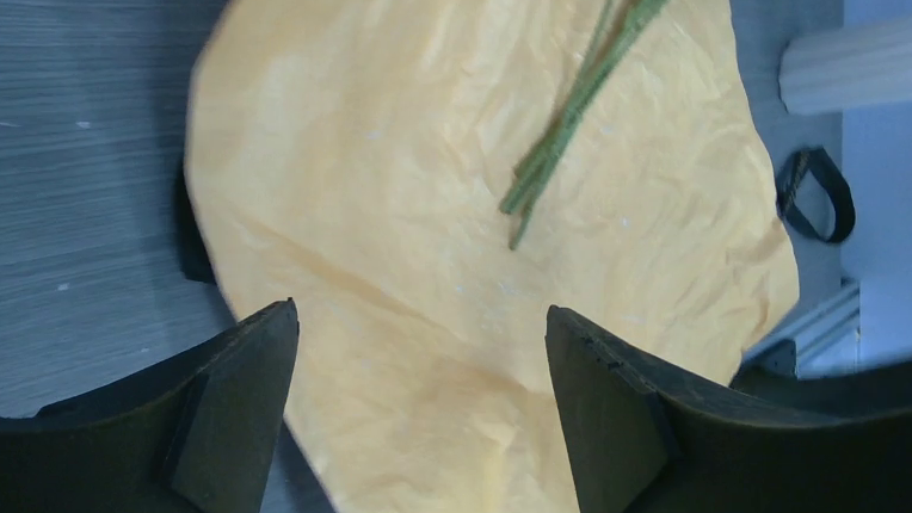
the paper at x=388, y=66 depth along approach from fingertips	147 millimetres
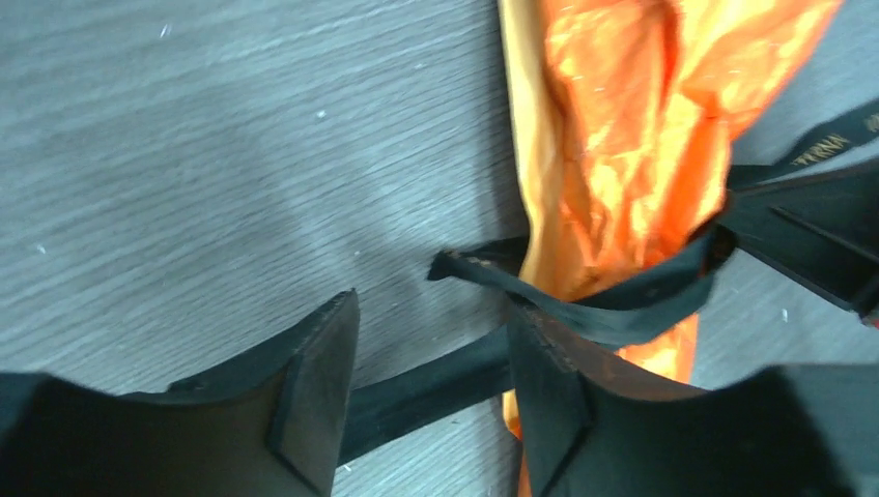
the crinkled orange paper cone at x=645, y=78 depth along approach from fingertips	61 millimetres
